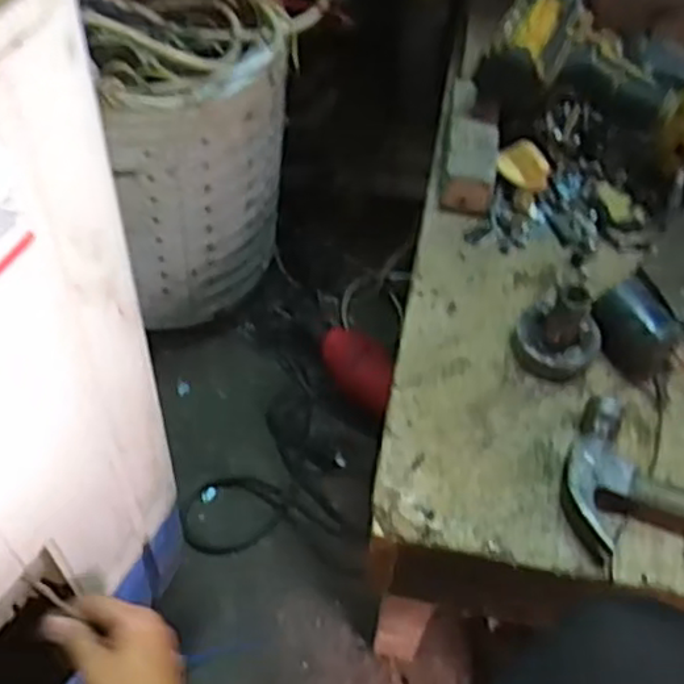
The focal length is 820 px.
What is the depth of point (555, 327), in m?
0.55
